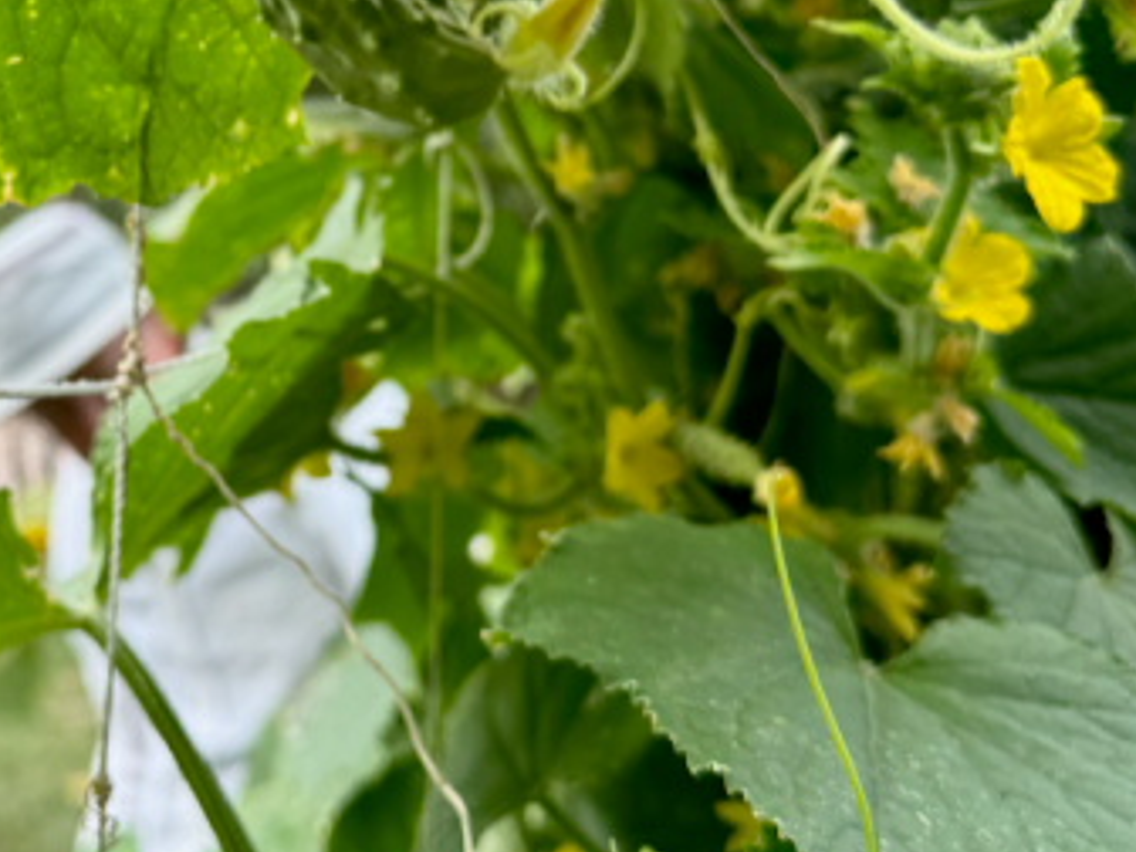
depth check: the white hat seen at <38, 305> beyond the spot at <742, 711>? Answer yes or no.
Yes.
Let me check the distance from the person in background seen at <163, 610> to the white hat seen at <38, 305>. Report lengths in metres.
0.35 m.
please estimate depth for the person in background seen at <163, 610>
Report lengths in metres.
3.00 m.
